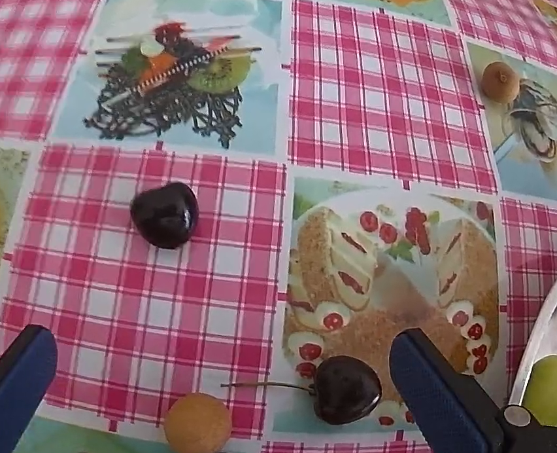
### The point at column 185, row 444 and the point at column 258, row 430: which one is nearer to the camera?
The point at column 185, row 444

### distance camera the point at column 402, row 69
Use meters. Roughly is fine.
0.22 m

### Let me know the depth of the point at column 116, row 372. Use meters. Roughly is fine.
0.15 m

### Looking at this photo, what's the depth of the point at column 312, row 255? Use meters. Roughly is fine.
0.18 m

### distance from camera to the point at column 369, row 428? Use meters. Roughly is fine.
0.16 m

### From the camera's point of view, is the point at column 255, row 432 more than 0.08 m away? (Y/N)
Y

